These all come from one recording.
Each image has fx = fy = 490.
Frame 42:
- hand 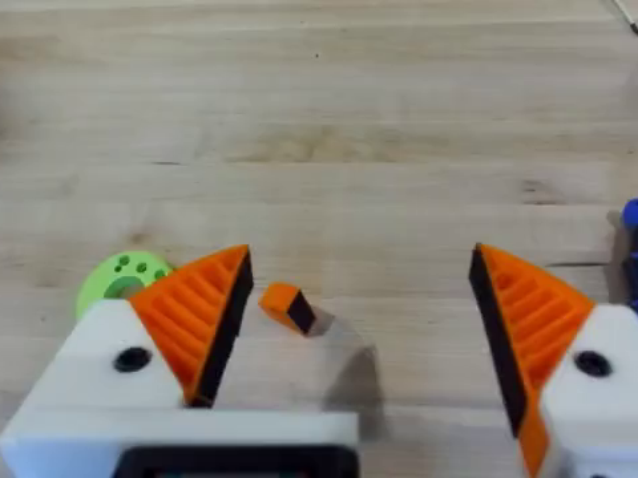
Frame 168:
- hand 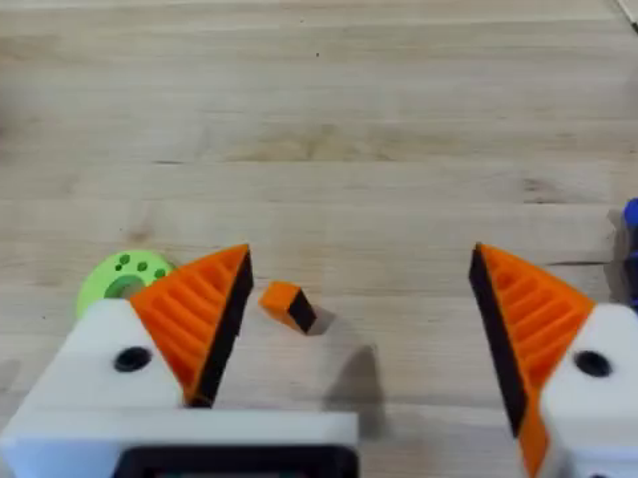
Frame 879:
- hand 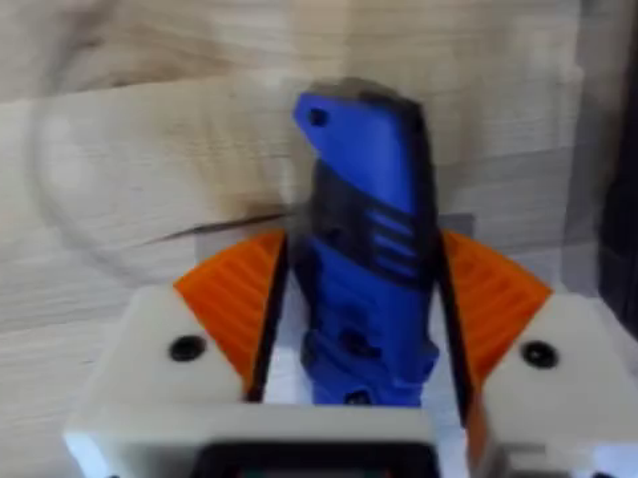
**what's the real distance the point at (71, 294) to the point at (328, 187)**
They're about 5 inches apart.

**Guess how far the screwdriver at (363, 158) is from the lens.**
7 inches from the camera.

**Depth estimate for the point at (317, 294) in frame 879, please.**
That's 7 inches.

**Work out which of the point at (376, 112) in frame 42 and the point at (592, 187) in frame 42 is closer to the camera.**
The point at (592, 187) in frame 42 is nearer.

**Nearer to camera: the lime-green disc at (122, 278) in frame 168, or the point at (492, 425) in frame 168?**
That would be the point at (492, 425) in frame 168.

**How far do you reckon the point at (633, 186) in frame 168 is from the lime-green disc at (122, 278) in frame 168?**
Approximately 19 inches.

